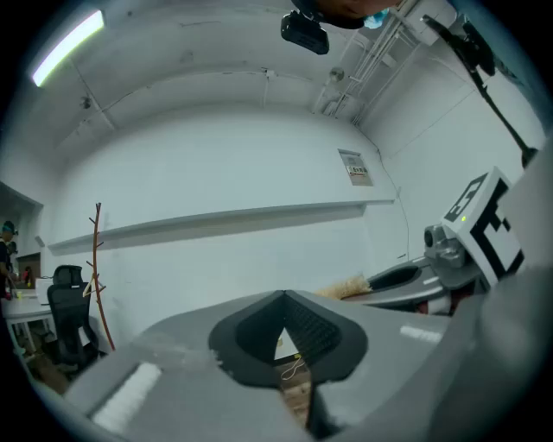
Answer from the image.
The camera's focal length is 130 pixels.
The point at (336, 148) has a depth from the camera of 1.43 metres.
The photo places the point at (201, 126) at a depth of 1.11 metres.
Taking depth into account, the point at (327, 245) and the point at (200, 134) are 1.74 metres apart.
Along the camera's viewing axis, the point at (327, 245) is 1.23 metres out.
